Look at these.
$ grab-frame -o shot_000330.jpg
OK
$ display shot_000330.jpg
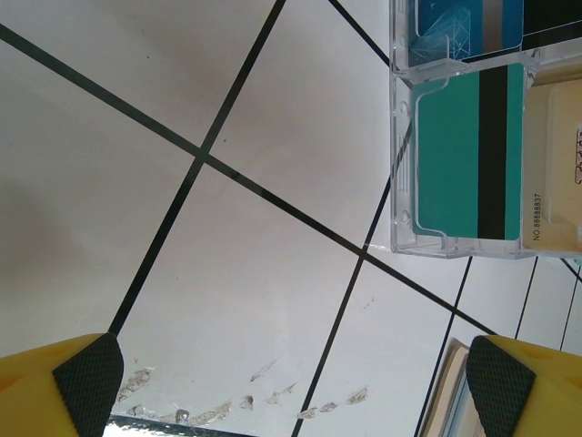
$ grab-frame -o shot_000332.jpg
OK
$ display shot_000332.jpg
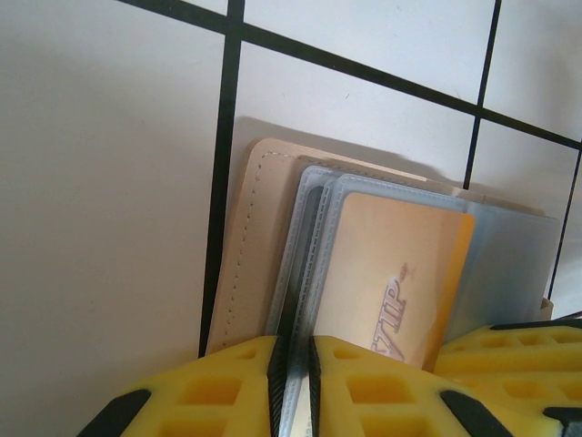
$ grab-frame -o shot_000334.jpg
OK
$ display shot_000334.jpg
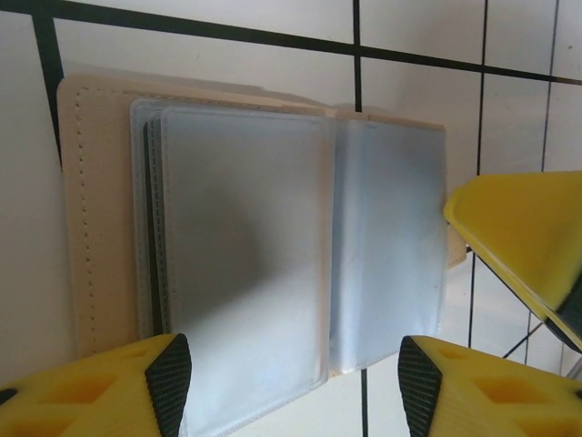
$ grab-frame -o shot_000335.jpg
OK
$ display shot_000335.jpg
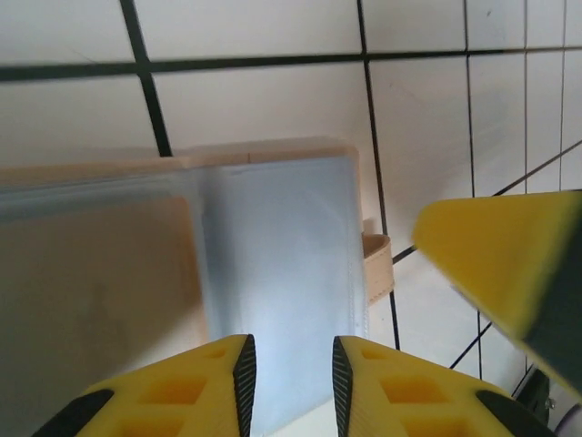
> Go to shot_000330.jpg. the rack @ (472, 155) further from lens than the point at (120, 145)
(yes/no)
yes
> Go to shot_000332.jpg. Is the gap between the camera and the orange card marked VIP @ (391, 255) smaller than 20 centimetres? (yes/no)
yes
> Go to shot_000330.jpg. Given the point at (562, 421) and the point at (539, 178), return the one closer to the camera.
the point at (562, 421)
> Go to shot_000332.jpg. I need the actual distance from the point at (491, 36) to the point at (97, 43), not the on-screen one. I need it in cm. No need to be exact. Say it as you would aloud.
thirteen centimetres
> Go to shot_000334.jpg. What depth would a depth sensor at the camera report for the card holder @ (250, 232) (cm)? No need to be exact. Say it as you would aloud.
eleven centimetres
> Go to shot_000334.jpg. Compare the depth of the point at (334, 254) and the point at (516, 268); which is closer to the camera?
the point at (516, 268)
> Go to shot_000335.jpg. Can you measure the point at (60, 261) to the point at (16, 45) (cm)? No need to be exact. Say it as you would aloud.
five centimetres
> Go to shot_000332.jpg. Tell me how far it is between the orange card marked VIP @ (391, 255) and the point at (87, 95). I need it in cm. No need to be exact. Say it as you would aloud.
eight centimetres
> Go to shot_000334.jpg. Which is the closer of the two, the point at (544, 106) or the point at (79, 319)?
the point at (79, 319)
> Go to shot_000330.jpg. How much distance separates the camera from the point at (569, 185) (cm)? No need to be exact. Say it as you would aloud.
eighteen centimetres
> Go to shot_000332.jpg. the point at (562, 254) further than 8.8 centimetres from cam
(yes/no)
yes
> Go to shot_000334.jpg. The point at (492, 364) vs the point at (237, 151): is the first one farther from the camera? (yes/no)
no
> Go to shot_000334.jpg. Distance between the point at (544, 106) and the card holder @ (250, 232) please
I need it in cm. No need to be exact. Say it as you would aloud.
twenty-five centimetres
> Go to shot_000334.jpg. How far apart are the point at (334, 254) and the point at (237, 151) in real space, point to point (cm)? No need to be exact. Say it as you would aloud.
five centimetres
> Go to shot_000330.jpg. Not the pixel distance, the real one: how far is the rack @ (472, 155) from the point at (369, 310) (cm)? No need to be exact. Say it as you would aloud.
ten centimetres
